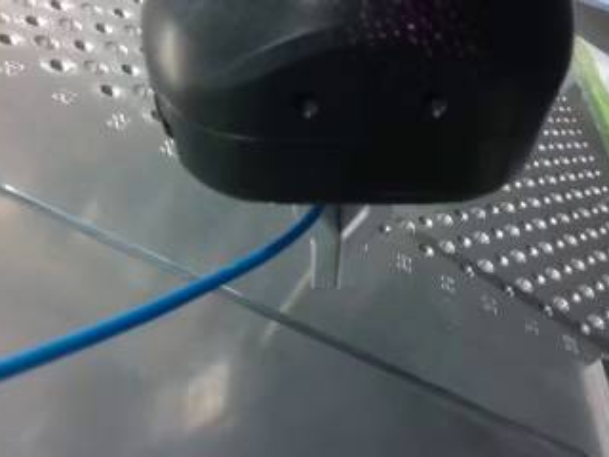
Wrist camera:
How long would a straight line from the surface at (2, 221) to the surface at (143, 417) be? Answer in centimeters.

6.7 cm.

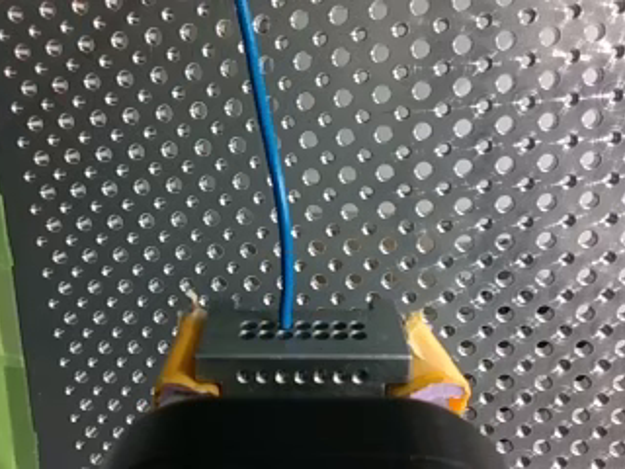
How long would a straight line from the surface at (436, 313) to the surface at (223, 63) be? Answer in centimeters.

17.9 cm.

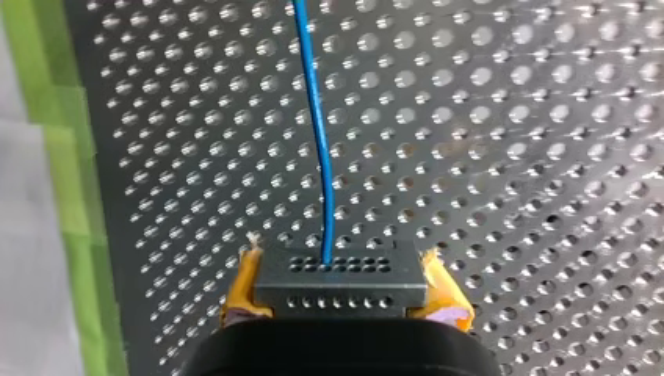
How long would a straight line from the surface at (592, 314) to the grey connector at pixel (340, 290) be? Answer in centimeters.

23.0 cm.

